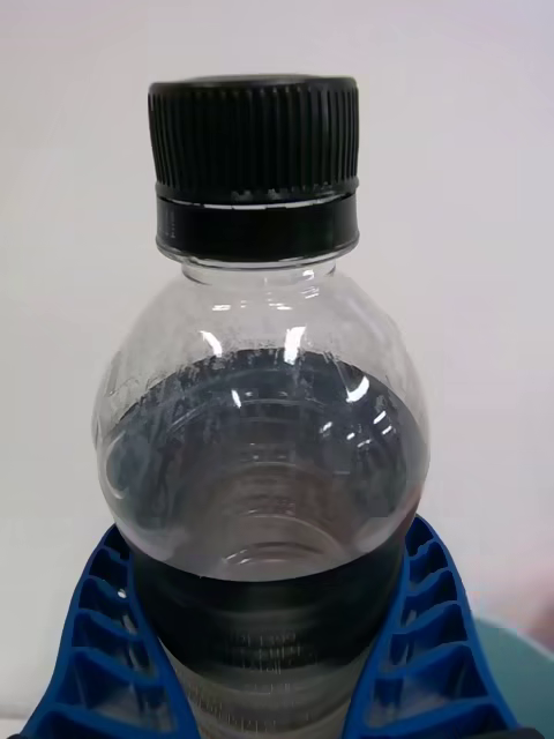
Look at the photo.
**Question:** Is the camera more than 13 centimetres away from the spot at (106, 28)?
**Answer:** yes

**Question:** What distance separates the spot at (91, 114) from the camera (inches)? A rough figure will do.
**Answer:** 13 inches

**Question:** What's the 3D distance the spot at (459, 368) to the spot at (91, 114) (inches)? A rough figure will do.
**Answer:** 14 inches

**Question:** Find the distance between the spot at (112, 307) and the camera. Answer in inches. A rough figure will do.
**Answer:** 14 inches

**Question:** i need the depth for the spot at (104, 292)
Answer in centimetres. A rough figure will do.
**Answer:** 36 centimetres

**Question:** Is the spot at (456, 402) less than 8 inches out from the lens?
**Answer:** no

